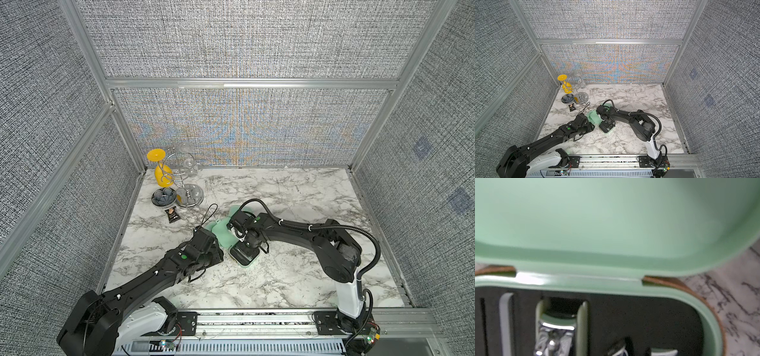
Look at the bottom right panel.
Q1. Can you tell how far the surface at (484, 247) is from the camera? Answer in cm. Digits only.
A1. 6.3

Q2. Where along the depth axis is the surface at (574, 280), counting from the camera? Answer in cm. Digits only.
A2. 6.9

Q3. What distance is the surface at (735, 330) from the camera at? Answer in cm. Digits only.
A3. 10.1

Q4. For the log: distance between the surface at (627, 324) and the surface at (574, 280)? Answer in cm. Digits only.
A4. 2.7

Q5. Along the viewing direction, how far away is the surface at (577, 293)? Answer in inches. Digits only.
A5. 3.1

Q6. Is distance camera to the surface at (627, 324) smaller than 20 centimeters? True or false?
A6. True.

